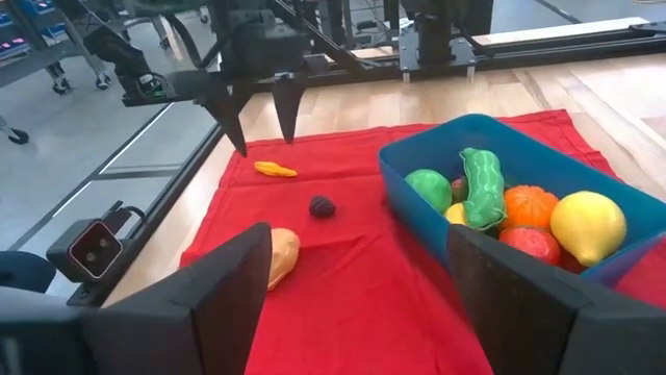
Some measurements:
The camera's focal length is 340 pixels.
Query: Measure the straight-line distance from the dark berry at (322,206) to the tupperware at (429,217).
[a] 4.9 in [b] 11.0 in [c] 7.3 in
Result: a
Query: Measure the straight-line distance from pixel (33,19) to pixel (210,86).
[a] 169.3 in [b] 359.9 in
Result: a
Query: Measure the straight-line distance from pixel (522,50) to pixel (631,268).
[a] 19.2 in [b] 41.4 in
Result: a
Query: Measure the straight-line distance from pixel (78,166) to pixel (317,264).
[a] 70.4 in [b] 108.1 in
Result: b
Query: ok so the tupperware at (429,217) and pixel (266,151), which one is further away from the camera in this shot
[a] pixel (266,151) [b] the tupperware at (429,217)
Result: a
